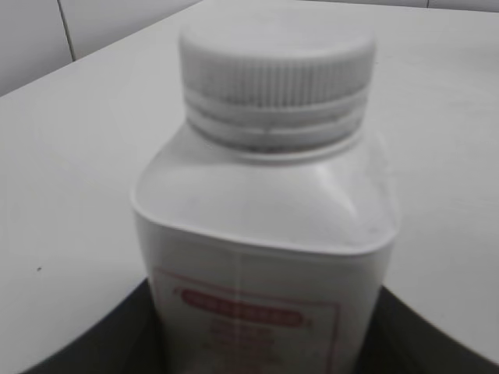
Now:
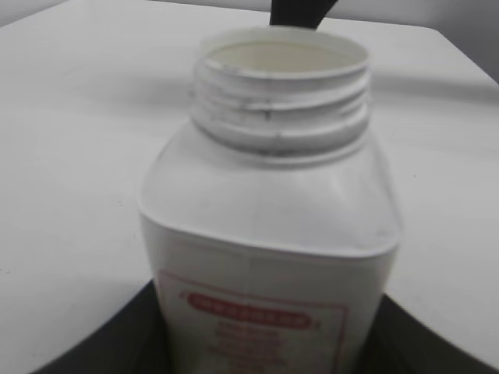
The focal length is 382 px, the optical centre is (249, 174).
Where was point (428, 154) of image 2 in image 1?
out of view
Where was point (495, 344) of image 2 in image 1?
out of view
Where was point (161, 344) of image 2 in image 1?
on the gripper
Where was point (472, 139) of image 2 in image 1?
out of view
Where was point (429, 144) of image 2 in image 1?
out of view
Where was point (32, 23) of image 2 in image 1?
[184, 16]
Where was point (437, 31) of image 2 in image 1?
out of view
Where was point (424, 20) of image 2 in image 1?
out of view
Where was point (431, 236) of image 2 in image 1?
out of view
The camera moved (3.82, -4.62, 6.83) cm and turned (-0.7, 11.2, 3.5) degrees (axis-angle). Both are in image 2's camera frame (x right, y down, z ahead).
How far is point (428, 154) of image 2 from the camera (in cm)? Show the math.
Match in image 1: out of view, so can't triangulate
Estimated depth ≈ 25.9 cm
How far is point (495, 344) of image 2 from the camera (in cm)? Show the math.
Match in image 1: out of view, so can't triangulate
Estimated depth ≈ 14.7 cm
